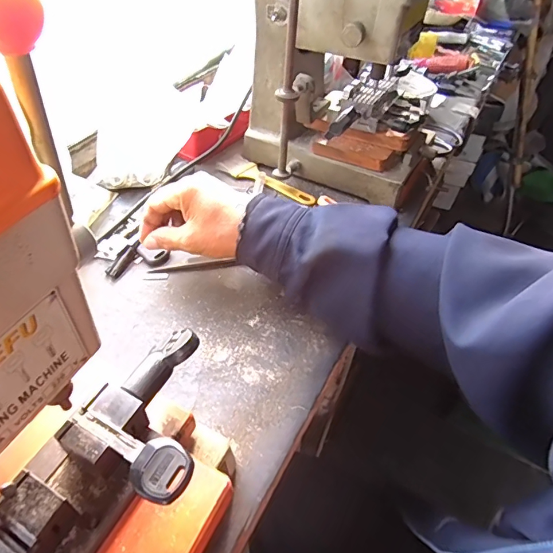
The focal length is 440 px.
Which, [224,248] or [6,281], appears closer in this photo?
[6,281]

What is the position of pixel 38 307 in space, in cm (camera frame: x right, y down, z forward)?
(-9.0, 1.2, 16.3)

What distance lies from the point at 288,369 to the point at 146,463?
188mm

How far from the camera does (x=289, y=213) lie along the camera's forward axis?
393 mm

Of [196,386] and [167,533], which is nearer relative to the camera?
[167,533]

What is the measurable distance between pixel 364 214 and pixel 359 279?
0.06m

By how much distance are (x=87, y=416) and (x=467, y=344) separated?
0.25 metres

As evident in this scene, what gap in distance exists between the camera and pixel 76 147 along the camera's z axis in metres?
0.53

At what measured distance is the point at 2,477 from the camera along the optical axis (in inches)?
9.60

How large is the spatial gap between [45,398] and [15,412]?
0.01 metres

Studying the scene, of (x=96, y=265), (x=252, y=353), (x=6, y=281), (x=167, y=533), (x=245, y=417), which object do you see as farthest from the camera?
(x=96, y=265)

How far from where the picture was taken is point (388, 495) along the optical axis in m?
0.60

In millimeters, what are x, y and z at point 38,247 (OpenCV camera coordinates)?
(-82, -10, 147)

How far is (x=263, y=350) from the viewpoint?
0.40 m

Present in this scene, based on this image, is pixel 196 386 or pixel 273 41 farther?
pixel 273 41

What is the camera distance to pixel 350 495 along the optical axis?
59.7 centimetres

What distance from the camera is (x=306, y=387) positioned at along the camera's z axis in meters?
0.38

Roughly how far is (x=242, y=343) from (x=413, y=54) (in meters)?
0.68

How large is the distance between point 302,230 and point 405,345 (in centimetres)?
14.3

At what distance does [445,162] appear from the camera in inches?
24.49

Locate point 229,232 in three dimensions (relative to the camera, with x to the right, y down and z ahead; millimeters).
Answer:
(-42, -40, 386)

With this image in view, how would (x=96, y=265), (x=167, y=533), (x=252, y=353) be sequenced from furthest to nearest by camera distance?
1. (x=96, y=265)
2. (x=252, y=353)
3. (x=167, y=533)

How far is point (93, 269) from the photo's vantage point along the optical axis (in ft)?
1.49
